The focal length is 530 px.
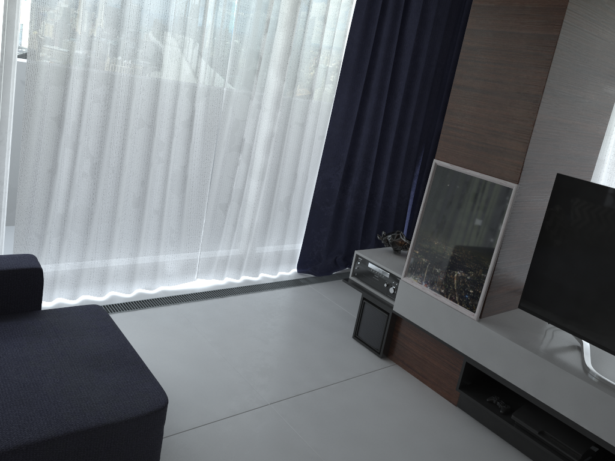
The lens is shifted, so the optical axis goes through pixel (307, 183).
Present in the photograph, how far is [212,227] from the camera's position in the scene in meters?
3.56

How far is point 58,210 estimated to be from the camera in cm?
290

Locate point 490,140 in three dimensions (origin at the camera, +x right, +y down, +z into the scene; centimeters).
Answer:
(90, -21, 262)

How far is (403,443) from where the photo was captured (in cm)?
239

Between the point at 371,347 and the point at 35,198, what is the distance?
206 centimetres

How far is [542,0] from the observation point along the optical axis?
2.43 metres

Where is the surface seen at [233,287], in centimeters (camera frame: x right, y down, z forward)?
(-51, 72, 367)

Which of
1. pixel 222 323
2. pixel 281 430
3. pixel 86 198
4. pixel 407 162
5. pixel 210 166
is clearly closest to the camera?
pixel 281 430

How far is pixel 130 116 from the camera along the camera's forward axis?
117 inches

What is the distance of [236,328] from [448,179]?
149cm

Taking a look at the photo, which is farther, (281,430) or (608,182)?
(608,182)

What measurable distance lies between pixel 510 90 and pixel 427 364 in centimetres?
151

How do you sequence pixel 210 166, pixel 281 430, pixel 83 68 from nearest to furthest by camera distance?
1. pixel 281 430
2. pixel 83 68
3. pixel 210 166

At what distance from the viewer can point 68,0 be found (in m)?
2.62

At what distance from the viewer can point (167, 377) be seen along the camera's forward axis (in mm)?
2542

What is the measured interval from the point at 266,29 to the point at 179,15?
556 mm

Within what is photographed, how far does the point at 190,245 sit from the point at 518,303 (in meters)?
2.02

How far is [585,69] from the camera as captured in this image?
8.56 feet

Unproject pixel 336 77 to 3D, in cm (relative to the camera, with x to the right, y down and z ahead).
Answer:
(21, -76, 382)

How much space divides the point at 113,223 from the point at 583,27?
8.76ft

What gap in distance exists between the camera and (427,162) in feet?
15.1

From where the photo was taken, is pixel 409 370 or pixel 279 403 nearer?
pixel 279 403
